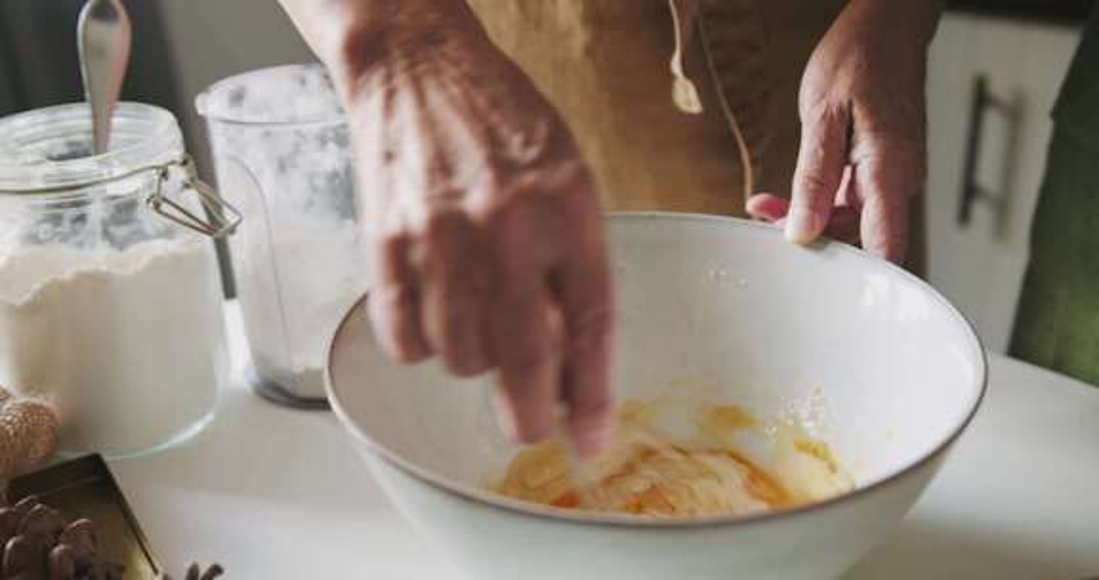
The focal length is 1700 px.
**Question:** Which object, the bowl rim seen at column 651, row 521 or the cabinet handle seen at column 975, row 144, has more distance to the camera?
**Answer:** cabinet handle

**Question:** What would you say the width of the cabinet handle seen at column 975, row 144 is? I need it in cm. Digits only.
**Answer:** 1.2

**Question:** Give me the depth of the glass measuring jar seen at column 289, row 218. I need it in cm. Digits only.
**Answer:** 89.9

**Question:** Could you work out the distance between the bowl rim seen at column 651, row 521 and the glass measuring jar seen at column 289, row 218? I need it in cm. Digits only.
**Answer:** 33.8

**Question:** Longest visible extent of the bowl rim seen at column 651, row 521? I need it in cm. Digits only.
**Answer:** 24.0

**Question:** Which is bigger, the cabinet handle seen at column 975, row 144 or the glass measuring jar seen at column 289, row 218?
**Answer:** glass measuring jar

